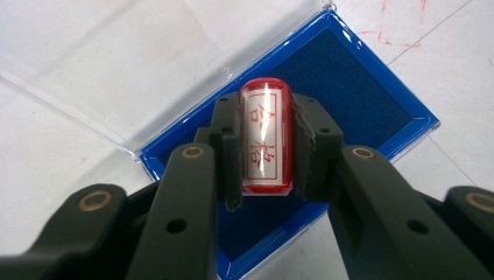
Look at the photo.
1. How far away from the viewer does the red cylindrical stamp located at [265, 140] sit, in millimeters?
Around 101mm.
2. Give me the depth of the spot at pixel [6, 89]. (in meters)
Approximately 0.17m.
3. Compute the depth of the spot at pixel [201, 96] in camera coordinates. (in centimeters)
I'd estimate 15cm.
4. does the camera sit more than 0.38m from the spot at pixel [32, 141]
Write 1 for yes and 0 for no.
0
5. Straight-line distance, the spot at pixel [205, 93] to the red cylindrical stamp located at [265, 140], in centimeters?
It comes to 7cm.
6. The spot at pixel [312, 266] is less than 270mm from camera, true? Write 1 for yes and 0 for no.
1
